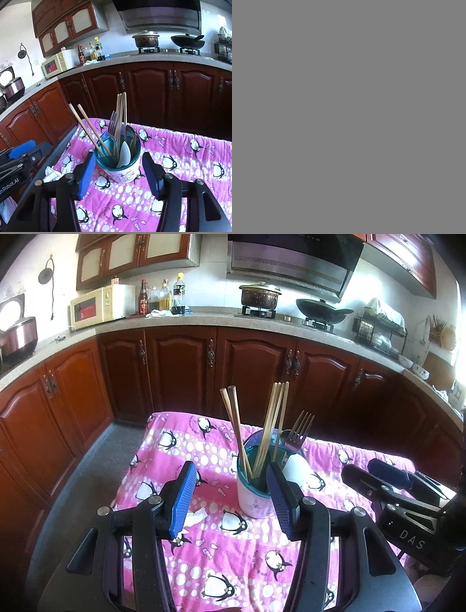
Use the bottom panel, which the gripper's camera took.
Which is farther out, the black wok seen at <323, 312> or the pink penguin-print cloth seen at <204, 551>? That's the black wok.
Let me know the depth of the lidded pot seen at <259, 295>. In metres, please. The camera is 0.783 metres from the lidded pot seen at <259, 295>.
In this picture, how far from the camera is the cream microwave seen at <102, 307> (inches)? Estimated at 32.0 inches.
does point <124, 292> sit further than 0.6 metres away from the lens Yes.
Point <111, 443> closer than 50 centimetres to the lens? No.
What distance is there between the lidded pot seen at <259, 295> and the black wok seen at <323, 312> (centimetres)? approx 38.1 centimetres
